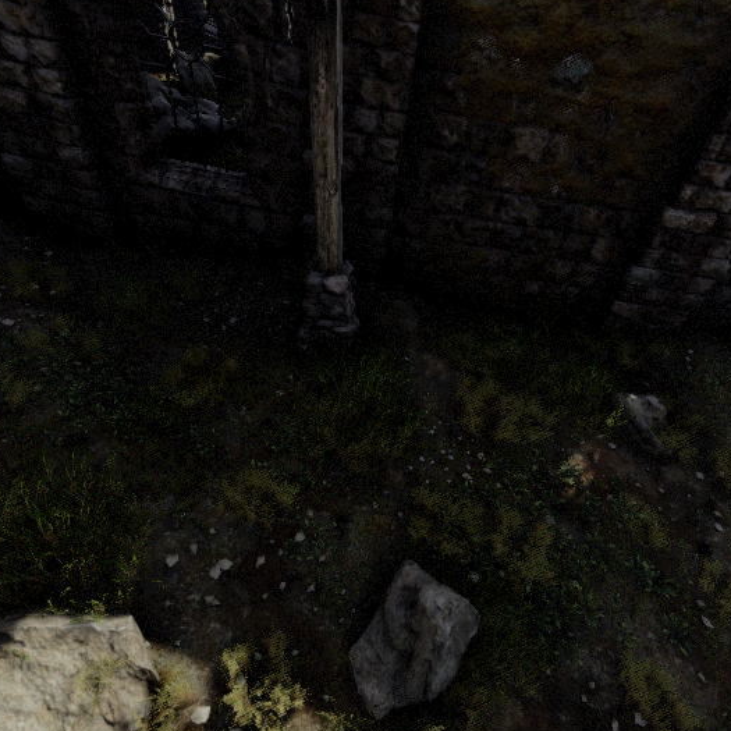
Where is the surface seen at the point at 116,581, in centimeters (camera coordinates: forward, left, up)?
(350, 189, -164)

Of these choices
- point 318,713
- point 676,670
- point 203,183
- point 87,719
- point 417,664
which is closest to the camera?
point 87,719

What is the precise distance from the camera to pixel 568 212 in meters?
6.82

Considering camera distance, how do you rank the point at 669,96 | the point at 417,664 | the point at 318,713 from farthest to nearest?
1. the point at 669,96
2. the point at 417,664
3. the point at 318,713

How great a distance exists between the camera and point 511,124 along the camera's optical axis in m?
6.11

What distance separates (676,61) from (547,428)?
4909 millimetres

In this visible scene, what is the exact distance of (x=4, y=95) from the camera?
6.35m

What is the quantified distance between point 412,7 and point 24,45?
508 centimetres

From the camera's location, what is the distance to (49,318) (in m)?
5.98

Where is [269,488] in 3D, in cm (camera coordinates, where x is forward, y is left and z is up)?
(500, 105, -135)

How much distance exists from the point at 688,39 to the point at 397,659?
7588mm

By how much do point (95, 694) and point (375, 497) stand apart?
2.90 metres

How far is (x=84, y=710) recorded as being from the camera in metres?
3.03

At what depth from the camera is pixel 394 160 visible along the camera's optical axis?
6330 mm

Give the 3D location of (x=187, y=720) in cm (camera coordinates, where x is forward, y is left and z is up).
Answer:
(328, 127, -254)

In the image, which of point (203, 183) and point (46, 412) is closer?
point (46, 412)

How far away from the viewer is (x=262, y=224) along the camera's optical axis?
7608mm

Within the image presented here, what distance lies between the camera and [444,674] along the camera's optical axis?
3.79 meters

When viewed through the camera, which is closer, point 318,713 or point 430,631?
point 318,713

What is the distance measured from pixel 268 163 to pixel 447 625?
6544 mm

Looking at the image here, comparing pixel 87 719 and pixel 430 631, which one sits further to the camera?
pixel 430 631

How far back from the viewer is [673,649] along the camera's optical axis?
4538 millimetres

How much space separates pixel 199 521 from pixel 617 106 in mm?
7152
